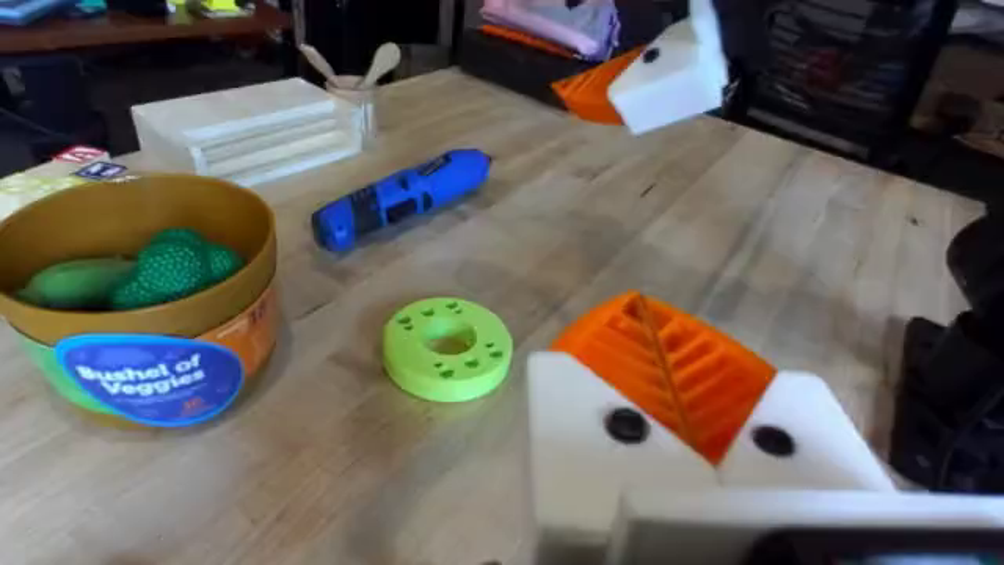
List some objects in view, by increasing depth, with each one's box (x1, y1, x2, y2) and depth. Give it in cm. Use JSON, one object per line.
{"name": "green toy vegetable", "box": [111, 229, 243, 309], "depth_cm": 28.6}
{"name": "green toy vegetable", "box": [16, 257, 135, 309], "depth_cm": 30.1}
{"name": "brown bowl", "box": [0, 174, 276, 345], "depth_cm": 34.9}
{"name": "lime green ring", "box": [383, 297, 513, 402], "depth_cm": 40.0}
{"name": "blue electric screwdriver", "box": [312, 149, 491, 251], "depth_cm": 46.9}
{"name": "white drawer box", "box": [132, 78, 362, 187], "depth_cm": 55.3}
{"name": "wooden spoon", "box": [298, 44, 337, 85], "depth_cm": 60.7}
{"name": "wooden spoon", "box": [356, 42, 402, 89], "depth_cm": 63.9}

